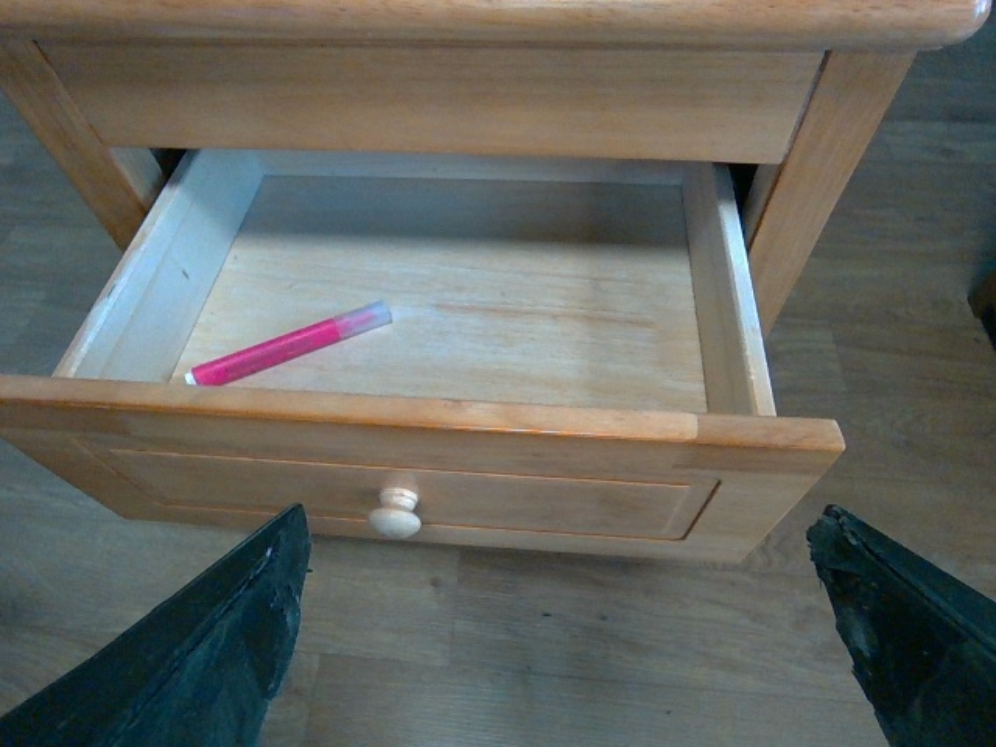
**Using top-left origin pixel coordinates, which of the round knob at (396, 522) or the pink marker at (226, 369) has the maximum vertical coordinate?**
the round knob

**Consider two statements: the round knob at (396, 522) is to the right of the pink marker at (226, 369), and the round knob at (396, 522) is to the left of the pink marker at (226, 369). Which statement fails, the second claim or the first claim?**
the second claim

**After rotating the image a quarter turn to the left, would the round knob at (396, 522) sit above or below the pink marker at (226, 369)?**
above

